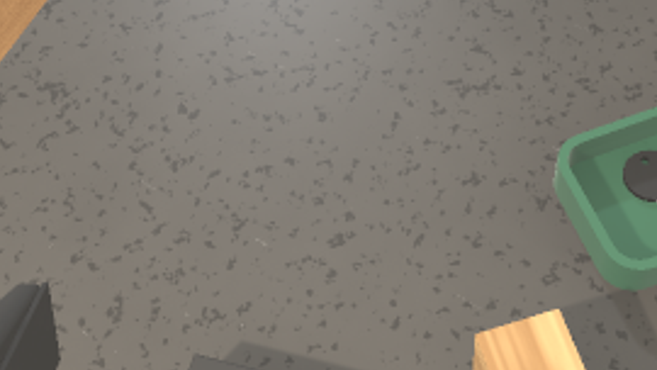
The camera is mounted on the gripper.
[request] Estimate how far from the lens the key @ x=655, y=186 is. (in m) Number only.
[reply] 0.451
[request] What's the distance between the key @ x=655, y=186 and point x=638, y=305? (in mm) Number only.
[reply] 58
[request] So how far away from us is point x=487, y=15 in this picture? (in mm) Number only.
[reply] 517
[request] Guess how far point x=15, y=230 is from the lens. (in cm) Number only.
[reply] 48.1
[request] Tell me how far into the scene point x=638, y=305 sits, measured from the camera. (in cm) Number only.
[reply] 43.0
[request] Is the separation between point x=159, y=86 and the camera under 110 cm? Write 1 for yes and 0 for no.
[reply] 1
